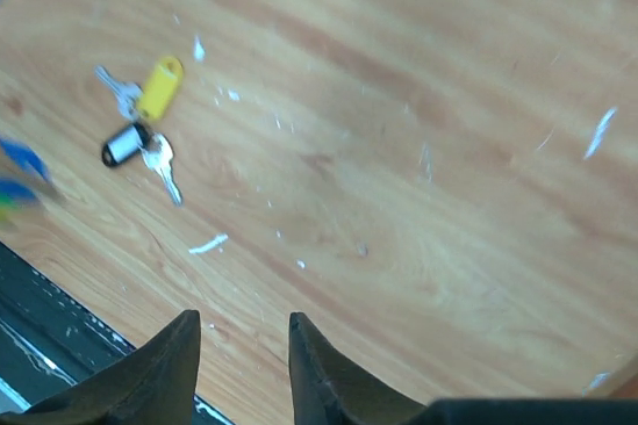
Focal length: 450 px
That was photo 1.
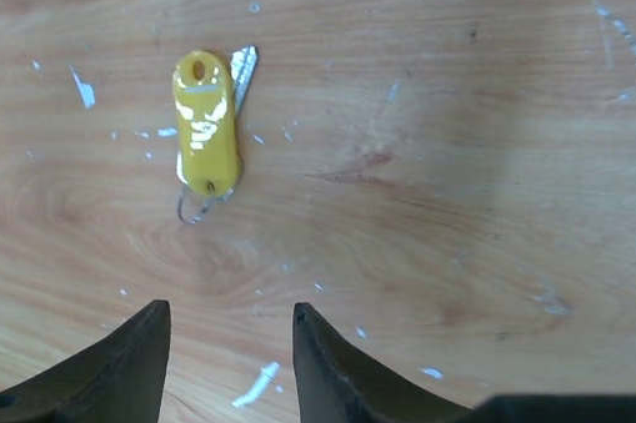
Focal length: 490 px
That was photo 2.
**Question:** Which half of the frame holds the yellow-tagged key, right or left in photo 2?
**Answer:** left

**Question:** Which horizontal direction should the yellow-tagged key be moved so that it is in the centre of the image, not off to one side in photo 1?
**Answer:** right

